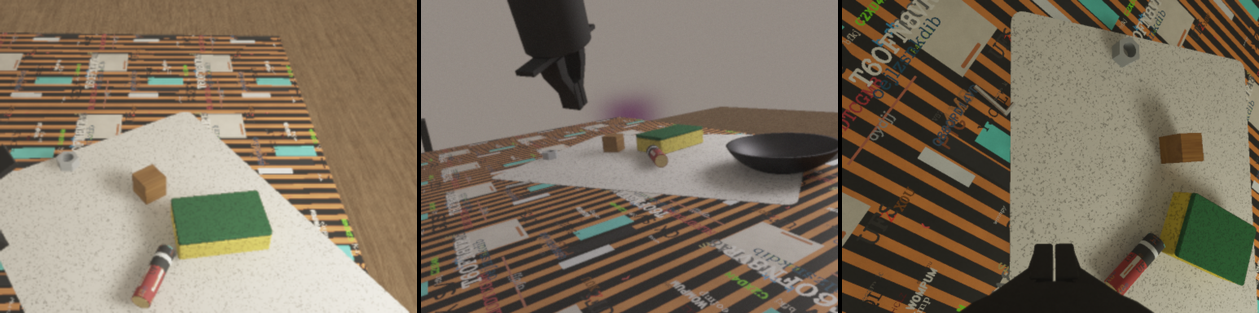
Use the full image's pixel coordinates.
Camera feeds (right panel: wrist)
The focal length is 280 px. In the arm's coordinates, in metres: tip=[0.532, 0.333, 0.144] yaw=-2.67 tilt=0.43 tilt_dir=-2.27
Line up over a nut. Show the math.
Nut: at (1129, 48)
Where the gripper would land: (1004, 230)
Error right in the picture ≈ 0.137 m
Error up in the picture ≈ 0.186 m
Picture right, in the arm's axes = (cos(yaw), sin(yaw)) = (cos(-2.67), sin(-2.67)) = (-0.891, -0.454)
Picture up, in the arm's axes = (-sin(yaw), cos(yaw)) = (0.454, -0.891)
Move = error right × picture right + error up × picture up = 0.137 × (-0.891, -0.454) + 0.186 × (0.454, -0.891) = (-0.038, -0.228) m
Goal = tip + move = (0.532, 0.333) + (-0.038, -0.228) = (0.494, 0.105) m
Distance to move = √((-0.038)² + (-0.228)²) = 0.231 m
Lined up before the move (within 0.02 m)? 0.231 ≥ 0.02, so no
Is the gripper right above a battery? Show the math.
Battery: at (1135, 263)
Where the gripper would land: (1004, 230)
Error right in the picture ≈ 0.126 m
Error up in the picture ≈ -0.039 m
Picture right, in the arm's axes = (cos(yaw), sin(yaw)) = (cos(-2.67), sin(-2.67)) = (-0.891, -0.454)
Picture up, in the arm's axes = (-sin(yaw), cos(yaw)) = (0.454, -0.891)
Move = error right × picture right + error up × picture up = 0.126 × (-0.891, -0.454) + (-0.039) × (0.454, -0.891) = (-0.130, -0.022) m
Goal = tip + move = (0.532, 0.333) + (-0.130, -0.022) = (0.402, 0.311) m
Distance to move = √((-0.130)² + (-0.022)²) = 0.132 m
Lined up (within 0.02 m)? 0.132 ≥ 0.02, so no
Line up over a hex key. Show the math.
Hex key: at (994, 102)
Where the gripper would land: (1004, 230)
Error right in the picture ≈ -0.010 m
Error up in the picture ≈ 0.113 m
Picture right, in the arm's axes = (cos(yaw), sin(yaw)) = (cos(-2.67), sin(-2.67)) = (-0.891, -0.454)
Picture up, in the arm's axes = (-sin(yaw), cos(yaw)) = (0.454, -0.891)
Move = error right × picture right + error up × picture up = -0.010 × (-0.891, -0.454) + 0.113 × (0.454, -0.891) = (0.060, -0.096) m
Goal = tip + move = (0.532, 0.333) + (0.060, -0.096) = (0.592, 0.237) m
Distance to move = √(0.060² + (-0.096)²) = 0.113 m
Lined up before the move (within 0.02 m)? 0.113 ≥ 0.02, so no
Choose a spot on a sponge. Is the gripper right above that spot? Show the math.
Sponge: at (1208, 237)
Where the gripper would land: (1004, 230)
Error right in the picture ≈ 0.211 m
Error up in the picture ≈ -0.019 m
Picture right, in the arm's axes = (cos(yaw), sin(yaw)) = (cos(-2.67), sin(-2.67)) = (-0.891, -0.454)
Picture up, in the arm's axes = (-sin(yaw), cos(yaw)) = (0.454, -0.891)
Move = error right × picture right + error up × picture up = 0.211 × (-0.891, -0.454) + (-0.019) × (0.454, -0.891) = (-0.197, -0.079) m
Goal = tip + move = (0.532, 0.333) + (-0.197, -0.079) = (0.335, 0.254) m
Distance to move = √((-0.197)² + (-0.079)²) = 0.212 m
Lined up (within 0.02 m)? 0.212 ≥ 0.02, so no
